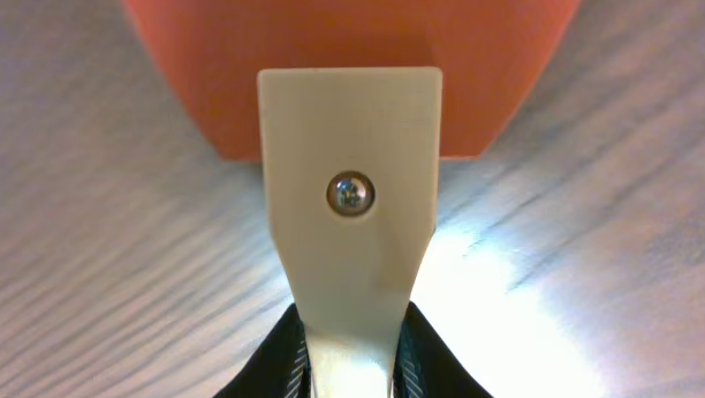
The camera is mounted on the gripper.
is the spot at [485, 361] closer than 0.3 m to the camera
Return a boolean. true
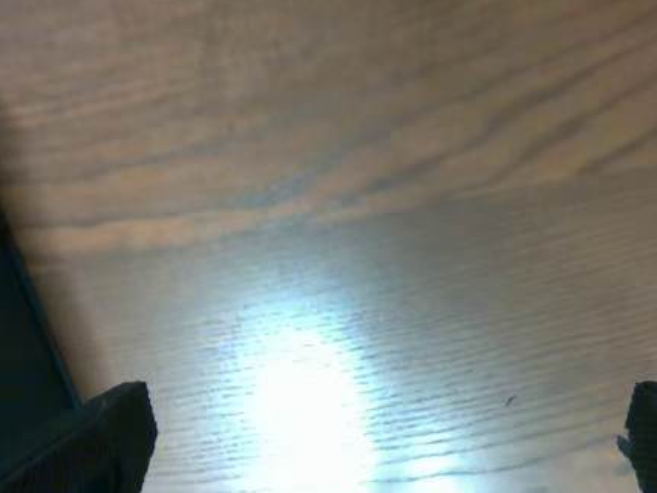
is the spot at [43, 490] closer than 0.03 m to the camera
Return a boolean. false
